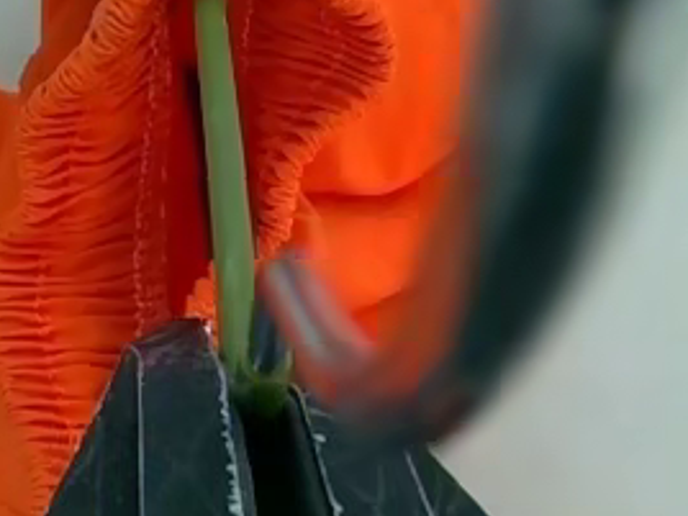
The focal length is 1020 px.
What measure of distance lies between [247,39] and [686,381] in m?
0.185

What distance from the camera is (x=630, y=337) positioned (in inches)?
10.91

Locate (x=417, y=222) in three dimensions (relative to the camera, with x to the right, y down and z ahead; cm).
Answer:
(1.9, -1.0, 28.0)

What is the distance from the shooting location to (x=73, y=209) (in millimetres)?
124

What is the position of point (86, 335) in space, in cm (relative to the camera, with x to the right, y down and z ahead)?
(-3.3, 1.0, 12.9)

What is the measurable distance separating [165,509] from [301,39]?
3.05 inches

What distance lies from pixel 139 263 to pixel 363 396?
0.056 meters

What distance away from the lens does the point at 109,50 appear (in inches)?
4.53

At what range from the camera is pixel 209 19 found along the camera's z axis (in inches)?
4.54

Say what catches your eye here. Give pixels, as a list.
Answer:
- hanger (222, 170)

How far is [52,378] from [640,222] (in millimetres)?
202

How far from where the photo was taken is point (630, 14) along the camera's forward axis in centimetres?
11.4

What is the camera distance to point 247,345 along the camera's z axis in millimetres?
86

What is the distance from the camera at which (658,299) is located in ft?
0.928

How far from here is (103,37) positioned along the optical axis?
0.378 ft
